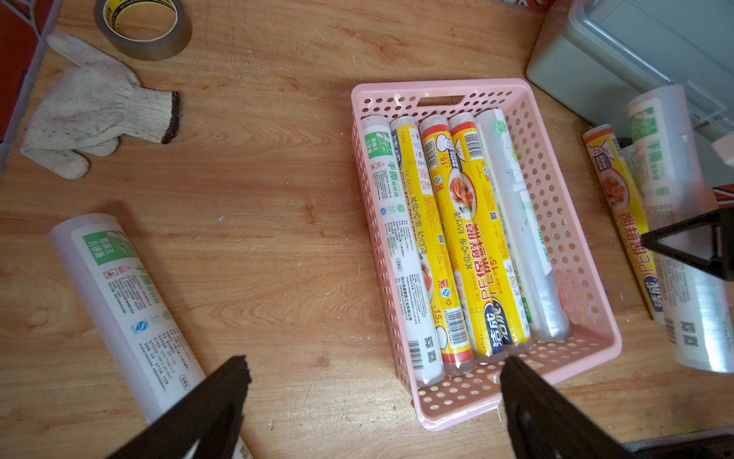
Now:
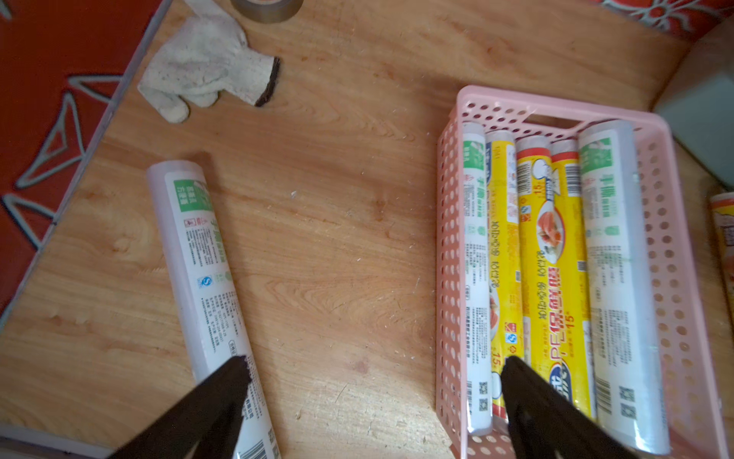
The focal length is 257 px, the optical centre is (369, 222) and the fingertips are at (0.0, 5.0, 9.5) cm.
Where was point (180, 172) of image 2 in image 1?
[89, 226]
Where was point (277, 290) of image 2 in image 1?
[223, 315]
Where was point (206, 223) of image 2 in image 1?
[129, 269]
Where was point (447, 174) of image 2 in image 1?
[362, 166]
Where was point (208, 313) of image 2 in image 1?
[150, 356]
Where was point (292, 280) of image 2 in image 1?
[237, 301]
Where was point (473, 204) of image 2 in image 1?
[388, 187]
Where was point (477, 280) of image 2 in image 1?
[405, 251]
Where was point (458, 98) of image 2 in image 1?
[352, 97]
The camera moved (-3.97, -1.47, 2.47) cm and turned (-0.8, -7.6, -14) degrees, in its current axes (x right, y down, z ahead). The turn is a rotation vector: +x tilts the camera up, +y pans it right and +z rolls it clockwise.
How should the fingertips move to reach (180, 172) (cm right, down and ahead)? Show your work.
Match in image 1: (89, 226)
Lens distortion: small
Corrected for the turn = (89, 226) rotated by (0.8, 7.6, 14) degrees = (160, 166)
Parallax in x = 160 - 180 = -20 px
Pixels from centre = 160 - 369 = -209 px
Depth = (focal length × move right - pixels from centre × move ahead) / parallax = (257 × (-3.97) - (-209) × 2.47) / (-20) = (-1020.29 - (-516.23)) / (-20) = -504.06 / (-20) = 25.2 cm
Right of the camera ≈ -18.6 cm
Down from the camera ≈ -4.6 cm
Offset = (right, down, depth) - fingertips = (-18.6, -4.6, 25.2) - (0.0, 5.0, 9.5) = (-18.6, -9.6, 15.7) cm
Is that point where the fingertips would close? no
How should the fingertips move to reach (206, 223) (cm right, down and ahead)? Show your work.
Match in image 1: (129, 269)
Lens distortion: small
Corrected for the turn = (129, 269) rotated by (0.8, 7.6, 14) degrees = (183, 211)
Parallax in x = 183 - 206 = -23 px
Pixels from centre = 183 - 369 = -186 px
Depth = (focal length × move right - pixels from centre × move ahead) / parallax = (257 × (-3.97) - (-186) × 2.47) / (-23) = (-1020.29 - (-459.42)) / (-23) = -560.87 / (-23) = 24.4 cm
Right of the camera ≈ -15.6 cm
Down from the camera ≈ 0.0 cm
Offset = (right, down, depth) - fingertips = (-15.6, 0.0, 24.4) - (0.0, 5.0, 9.5) = (-15.6, -5.0, 14.9) cm
Is that point where the fingertips would close? no
